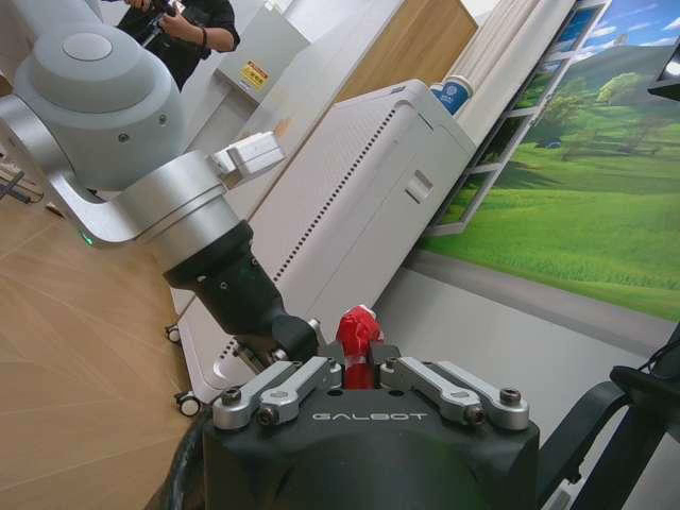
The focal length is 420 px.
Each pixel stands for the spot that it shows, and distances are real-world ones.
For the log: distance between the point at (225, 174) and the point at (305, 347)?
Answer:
Around 0.4 ft
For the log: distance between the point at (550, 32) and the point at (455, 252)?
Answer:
Around 3.1 ft
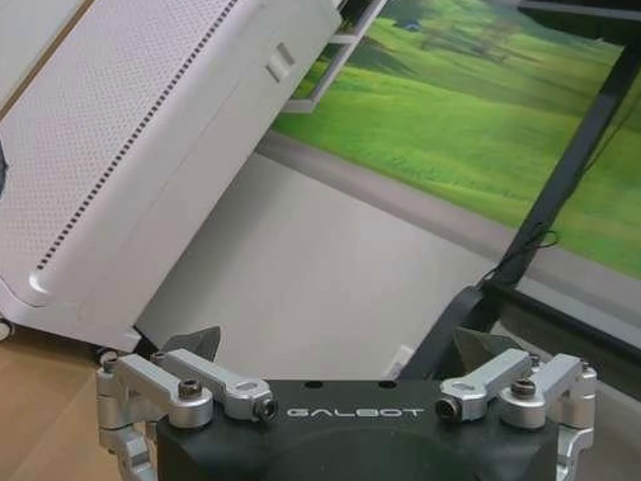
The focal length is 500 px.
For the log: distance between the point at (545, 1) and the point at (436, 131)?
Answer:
Around 1.3 ft
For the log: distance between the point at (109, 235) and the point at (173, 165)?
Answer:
Around 0.7 ft
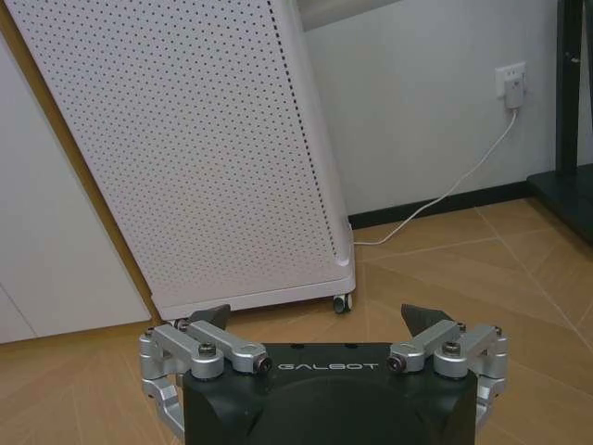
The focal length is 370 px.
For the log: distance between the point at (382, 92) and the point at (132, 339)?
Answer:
Around 3.6 ft
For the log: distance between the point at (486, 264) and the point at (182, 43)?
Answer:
Around 3.0 ft
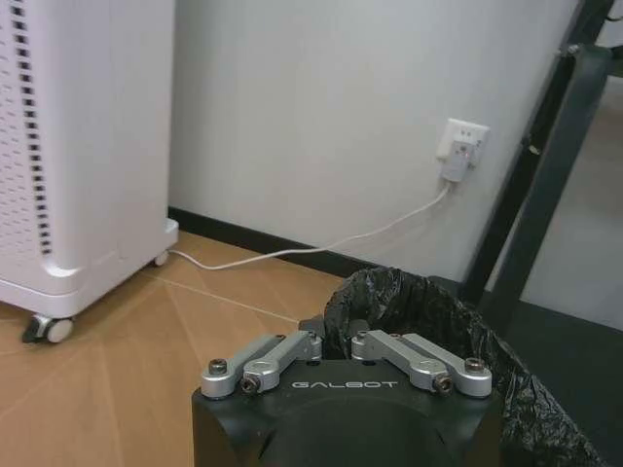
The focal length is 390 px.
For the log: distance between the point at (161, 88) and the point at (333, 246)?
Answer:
Around 1.7 ft
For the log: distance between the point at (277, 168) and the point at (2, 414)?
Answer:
Around 2.2 ft
